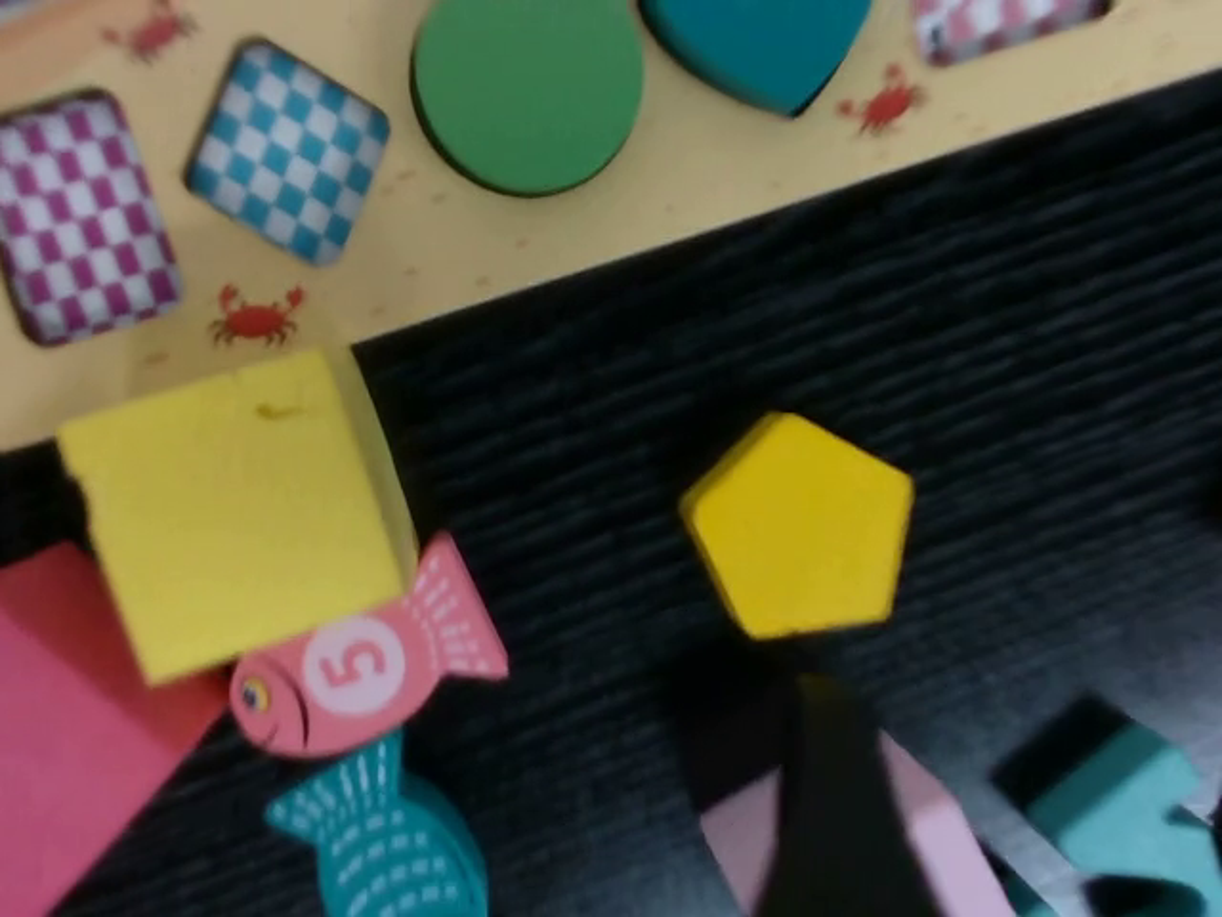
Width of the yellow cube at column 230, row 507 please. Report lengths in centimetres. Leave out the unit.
4.1
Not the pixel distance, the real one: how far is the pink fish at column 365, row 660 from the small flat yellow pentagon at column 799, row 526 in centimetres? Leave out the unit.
6.9
